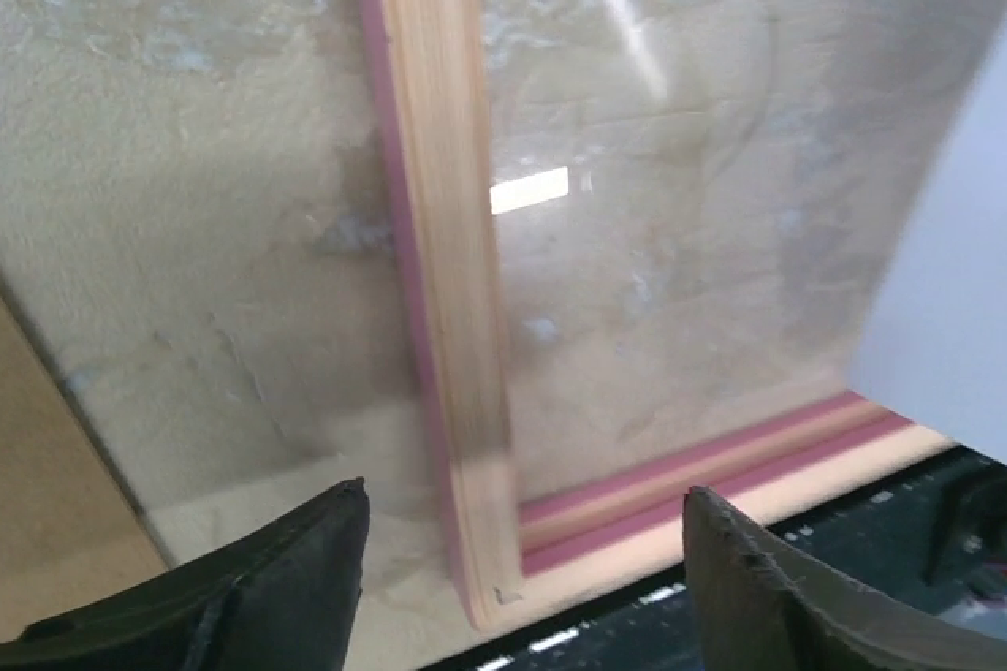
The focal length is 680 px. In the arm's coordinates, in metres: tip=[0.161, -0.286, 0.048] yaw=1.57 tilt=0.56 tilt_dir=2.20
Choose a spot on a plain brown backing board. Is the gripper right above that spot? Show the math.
Plain brown backing board: pixel (13, 538)
Spot straight below the gripper: (491, 449)
Error right in the picture ≈ -0.097 m
Error up in the picture ≈ 0.002 m
Picture right, in the arm's axes = (cos(yaw), sin(yaw)) = (cos(1.57), sin(1.57)) = (0.001, 1.000)
Picture up, in the arm's axes = (-sin(yaw), cos(yaw)) = (-1.000, 0.001)
Move = error right * picture right + error up * picture up = -0.097 * (0.001, 1.000) + 0.002 * (-1.000, 0.001) = (-0.002, -0.097) m
Goal = tip + move = (0.161, -0.286) + (-0.002, -0.097) = (0.159, -0.383) m
Distance to move = sqrt((-0.002)^2 + (-0.097)^2) = 0.097 m
Lined up (within 0.02 m)? 0.097 >= 0.02, so no
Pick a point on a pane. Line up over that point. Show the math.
Pane: pixel (718, 127)
Spot straight below the gripper: (491, 449)
Error right in the picture ≈ 0.064 m
Error up in the picture ≈ 0.068 m
Picture right, in the arm's axes = (cos(yaw), sin(yaw)) = (cos(1.57), sin(1.57)) = (0.001, 1.000)
Picture up, in the arm's axes = (-sin(yaw), cos(yaw)) = (-1.000, 0.001)
Move = error right * picture right + error up * picture up = 0.064 * (0.001, 1.000) + 0.068 * (-1.000, 0.001) = (-0.068, 0.064) m
Goal = tip + move = (0.161, -0.286) + (-0.068, 0.064) = (0.093, -0.222) m
Distance to move = sqrt((-0.068)^2 + 0.064^2) = 0.093 m
Lined up to begin with (within 0.02 m)? 0.093 >= 0.02, so no
